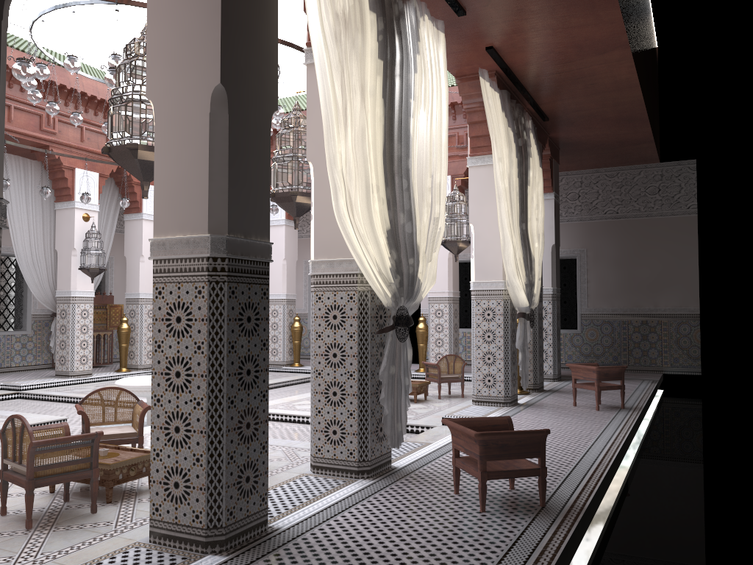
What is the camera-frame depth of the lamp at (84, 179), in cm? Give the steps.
Opposite edges: (85, 160), (89, 203)
Actual size parallel to the image plane ≈ 33.9 cm
Size in the image = √((89 - 85)² + (203 - 160)²) = 43 px
Focal length ≈ 650 px
Depth = focal length · actual size / size in the image = 650 · 33.9 / 43 = 512.4 cm
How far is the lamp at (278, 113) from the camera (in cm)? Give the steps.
Opposite edges: (279, 102), (272, 129)
Actual size parallel to the image plane ≈ 18.4 cm
Size in the image = √((279 - 272)² + (129 - 102)²) = 28 px
Depth = focal length · actual size / size in the image = 650 · 18.4 / 28 = 427.1 cm
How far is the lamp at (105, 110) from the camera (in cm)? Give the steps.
Opposite edges: (108, 88), (104, 134)
Actual size parallel to the image plane ≈ 31.3 cm
Size in the image = √((108 - 104)² + (134 - 88)²) = 46 px
Depth = focal length · actual size / size in the image = 650 · 31.3 / 46 = 442.3 cm
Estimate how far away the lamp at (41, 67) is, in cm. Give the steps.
Opposite edges: (38, 14), (42, 81)
Actual size parallel to the image plane ≈ 34.7 cm
Size in the image = √((42 - 38)² + (81 - 14)²) = 67 px
Depth = focal length · actual size / size in the image = 650 · 34.7 / 67 = 336.6 cm
